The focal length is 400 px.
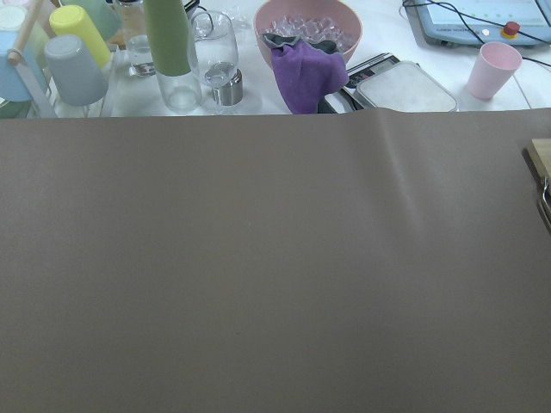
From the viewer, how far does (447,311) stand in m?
0.458

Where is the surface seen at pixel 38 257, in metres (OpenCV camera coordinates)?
(-0.279, 0.057, 0.469)

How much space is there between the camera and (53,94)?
64.3cm

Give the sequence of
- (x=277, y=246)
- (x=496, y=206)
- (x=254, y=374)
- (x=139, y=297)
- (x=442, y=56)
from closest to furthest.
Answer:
(x=254, y=374), (x=139, y=297), (x=277, y=246), (x=496, y=206), (x=442, y=56)

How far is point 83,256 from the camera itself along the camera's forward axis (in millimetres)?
472

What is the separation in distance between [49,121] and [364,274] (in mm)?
483

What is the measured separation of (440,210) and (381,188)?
80 millimetres

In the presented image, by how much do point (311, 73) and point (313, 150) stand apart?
0.184 m

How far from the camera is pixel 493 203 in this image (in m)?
0.535

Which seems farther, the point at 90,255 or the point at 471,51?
the point at 471,51

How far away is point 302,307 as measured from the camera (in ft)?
1.484

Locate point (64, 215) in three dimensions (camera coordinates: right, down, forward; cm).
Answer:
(-26.4, 0.8, 49.8)

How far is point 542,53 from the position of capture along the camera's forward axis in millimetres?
854

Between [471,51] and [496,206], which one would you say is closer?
[496,206]

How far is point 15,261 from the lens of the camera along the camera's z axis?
1.526ft

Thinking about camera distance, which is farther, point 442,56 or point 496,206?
point 442,56

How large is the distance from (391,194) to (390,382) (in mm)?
234

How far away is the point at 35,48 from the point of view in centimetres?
61.1

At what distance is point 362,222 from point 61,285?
0.365 metres

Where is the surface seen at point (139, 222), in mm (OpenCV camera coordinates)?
(-170, 17, 498)

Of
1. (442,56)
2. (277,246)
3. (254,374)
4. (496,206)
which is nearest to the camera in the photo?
(254,374)

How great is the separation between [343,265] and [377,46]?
22.47 inches

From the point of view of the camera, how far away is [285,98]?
0.707 m
